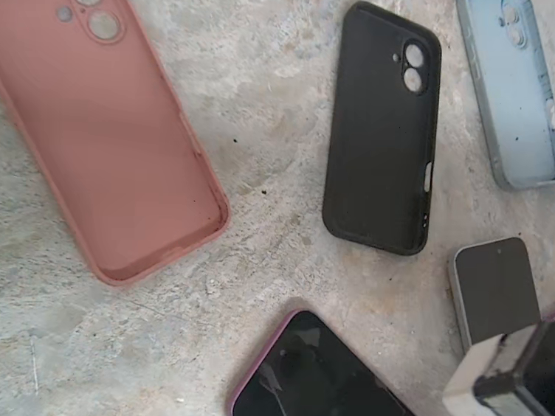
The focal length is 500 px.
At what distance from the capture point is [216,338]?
255 mm

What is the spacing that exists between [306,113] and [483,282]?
0.518 feet

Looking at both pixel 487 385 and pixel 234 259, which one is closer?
pixel 487 385

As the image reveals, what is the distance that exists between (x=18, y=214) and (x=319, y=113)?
173 millimetres

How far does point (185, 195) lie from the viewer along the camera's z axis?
0.862 feet

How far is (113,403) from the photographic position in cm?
22.9

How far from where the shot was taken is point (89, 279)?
0.237 metres

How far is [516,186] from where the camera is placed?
1.181 ft

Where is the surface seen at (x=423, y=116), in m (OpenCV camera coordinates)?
(0.101, -0.057, 0.340)

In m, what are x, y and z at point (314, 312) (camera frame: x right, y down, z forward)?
(0.021, 0.056, 0.273)

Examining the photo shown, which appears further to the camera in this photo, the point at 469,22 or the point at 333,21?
the point at 469,22

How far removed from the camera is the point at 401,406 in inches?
11.16

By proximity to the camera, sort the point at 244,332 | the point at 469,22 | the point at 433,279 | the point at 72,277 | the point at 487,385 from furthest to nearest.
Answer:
the point at 469,22 → the point at 433,279 → the point at 244,332 → the point at 72,277 → the point at 487,385

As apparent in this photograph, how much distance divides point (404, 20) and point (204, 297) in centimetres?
22.1

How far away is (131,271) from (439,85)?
232mm

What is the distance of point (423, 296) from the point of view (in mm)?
315

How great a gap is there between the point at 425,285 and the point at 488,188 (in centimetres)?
9.5

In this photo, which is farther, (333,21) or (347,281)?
(333,21)

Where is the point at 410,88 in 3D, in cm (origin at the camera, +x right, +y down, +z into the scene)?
(9.3, -7.6, 34.3)

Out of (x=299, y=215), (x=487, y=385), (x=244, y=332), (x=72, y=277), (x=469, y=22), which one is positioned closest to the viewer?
(x=487, y=385)

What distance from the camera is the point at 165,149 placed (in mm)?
264

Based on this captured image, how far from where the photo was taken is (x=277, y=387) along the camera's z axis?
10.02 inches

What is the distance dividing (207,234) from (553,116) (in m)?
0.301
